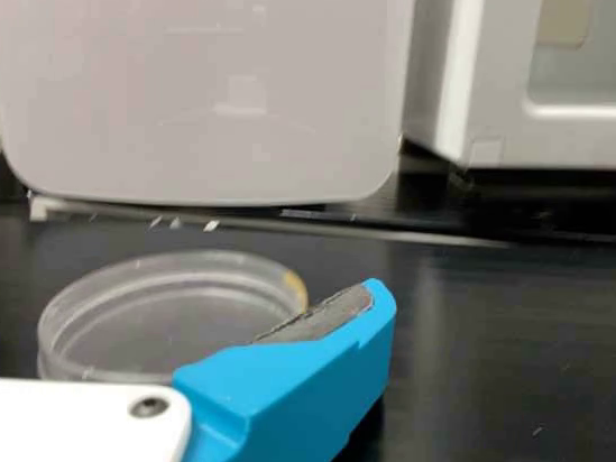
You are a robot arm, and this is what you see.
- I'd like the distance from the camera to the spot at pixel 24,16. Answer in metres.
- around 0.308 metres
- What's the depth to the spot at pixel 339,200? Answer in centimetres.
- around 35.9 centimetres
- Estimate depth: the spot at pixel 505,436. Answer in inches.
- around 6.2 inches
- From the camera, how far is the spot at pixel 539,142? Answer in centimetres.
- around 30.7 centimetres
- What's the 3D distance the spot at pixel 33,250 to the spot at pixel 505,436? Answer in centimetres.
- around 24.4 centimetres
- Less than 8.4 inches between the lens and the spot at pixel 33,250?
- no
